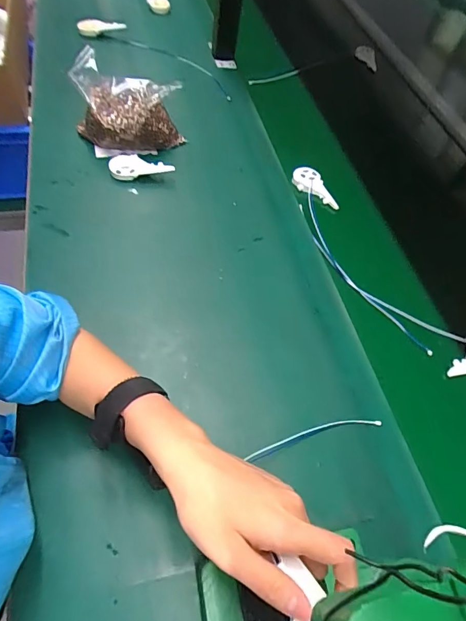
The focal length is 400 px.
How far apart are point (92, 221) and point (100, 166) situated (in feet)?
0.385

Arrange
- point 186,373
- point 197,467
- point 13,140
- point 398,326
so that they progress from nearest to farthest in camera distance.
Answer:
point 197,467 → point 186,373 → point 398,326 → point 13,140

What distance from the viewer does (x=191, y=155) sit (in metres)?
0.680

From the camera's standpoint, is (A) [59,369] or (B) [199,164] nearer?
(A) [59,369]

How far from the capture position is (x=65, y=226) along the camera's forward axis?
0.550m

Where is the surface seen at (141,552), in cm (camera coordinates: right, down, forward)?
(-8.0, 21.0, 34.8)

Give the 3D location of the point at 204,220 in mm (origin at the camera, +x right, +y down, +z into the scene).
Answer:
(-42, -132, 587)

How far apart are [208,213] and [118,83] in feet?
0.879

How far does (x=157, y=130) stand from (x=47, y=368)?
464 mm

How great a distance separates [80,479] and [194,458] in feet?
0.560

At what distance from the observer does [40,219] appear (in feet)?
1.835

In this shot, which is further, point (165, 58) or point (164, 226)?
point (165, 58)

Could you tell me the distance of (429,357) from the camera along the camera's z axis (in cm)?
50.4

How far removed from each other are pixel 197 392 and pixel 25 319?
195mm

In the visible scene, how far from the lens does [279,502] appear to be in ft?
0.817

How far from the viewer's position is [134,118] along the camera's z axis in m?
0.613

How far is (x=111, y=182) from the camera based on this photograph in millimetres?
613

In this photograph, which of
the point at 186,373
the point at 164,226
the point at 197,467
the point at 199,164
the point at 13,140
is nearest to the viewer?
the point at 197,467

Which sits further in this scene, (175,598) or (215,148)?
(215,148)

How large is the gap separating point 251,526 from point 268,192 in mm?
507

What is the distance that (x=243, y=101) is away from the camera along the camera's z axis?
0.790 metres

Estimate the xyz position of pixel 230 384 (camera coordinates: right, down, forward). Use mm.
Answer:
(-2, 82, 445)

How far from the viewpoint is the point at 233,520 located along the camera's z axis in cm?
23.9
